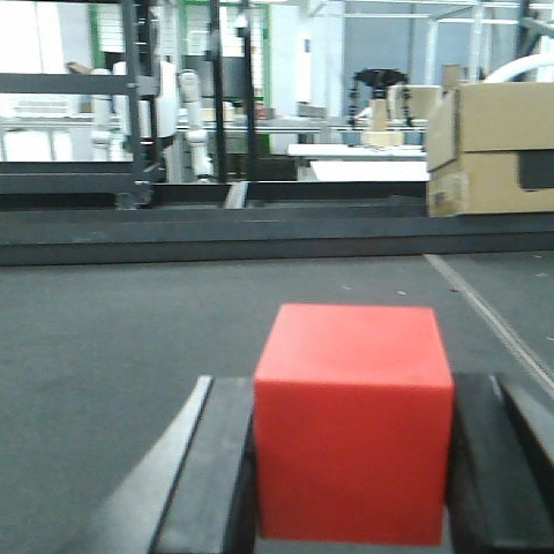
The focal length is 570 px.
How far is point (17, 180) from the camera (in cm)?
168.4
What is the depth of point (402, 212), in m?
1.407
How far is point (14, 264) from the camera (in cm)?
104.9
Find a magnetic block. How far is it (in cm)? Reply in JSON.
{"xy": [353, 381], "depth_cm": 9.6}
